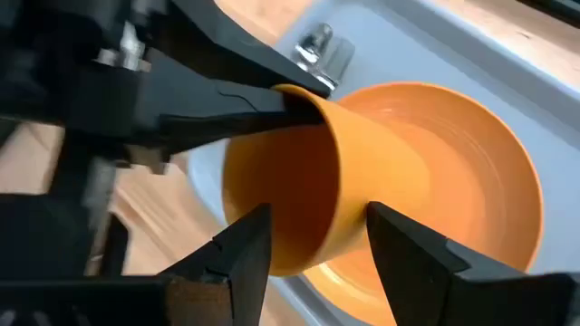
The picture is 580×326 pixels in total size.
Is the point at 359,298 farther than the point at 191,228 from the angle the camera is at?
No

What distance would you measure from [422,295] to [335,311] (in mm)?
299

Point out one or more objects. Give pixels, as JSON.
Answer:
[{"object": "cup", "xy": [304, 182]}]

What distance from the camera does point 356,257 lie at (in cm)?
32.5

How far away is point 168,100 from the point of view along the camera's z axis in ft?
0.323

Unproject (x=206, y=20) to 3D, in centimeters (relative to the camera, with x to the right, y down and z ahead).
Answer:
(-3.5, -5.5, 11.3)

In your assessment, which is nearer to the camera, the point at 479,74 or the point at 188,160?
the point at 479,74

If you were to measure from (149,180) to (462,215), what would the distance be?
1.318 ft

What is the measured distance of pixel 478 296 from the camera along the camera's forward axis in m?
0.051

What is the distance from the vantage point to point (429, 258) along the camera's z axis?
66mm

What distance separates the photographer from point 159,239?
0.402 meters

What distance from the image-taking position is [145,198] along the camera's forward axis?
0.417 metres

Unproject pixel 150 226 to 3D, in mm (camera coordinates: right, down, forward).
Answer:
(-203, 90, 408)

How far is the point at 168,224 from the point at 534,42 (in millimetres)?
504

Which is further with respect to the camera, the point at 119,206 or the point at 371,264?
the point at 119,206

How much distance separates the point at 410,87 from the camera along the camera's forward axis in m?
0.312

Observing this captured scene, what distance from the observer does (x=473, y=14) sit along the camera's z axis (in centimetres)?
35.0

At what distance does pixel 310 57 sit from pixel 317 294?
0.292m
